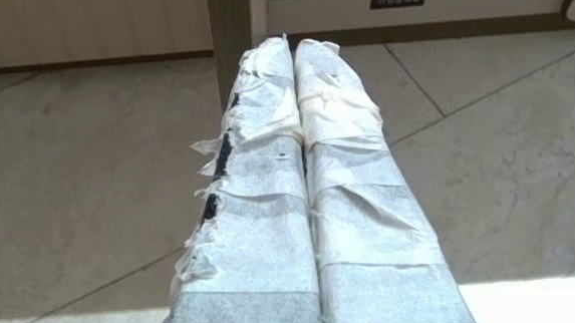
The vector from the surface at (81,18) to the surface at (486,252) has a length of 55.8 cm.
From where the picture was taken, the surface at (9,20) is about 77.0 cm away.
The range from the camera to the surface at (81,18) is 78.0 cm.
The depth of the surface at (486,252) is 78.6 cm.
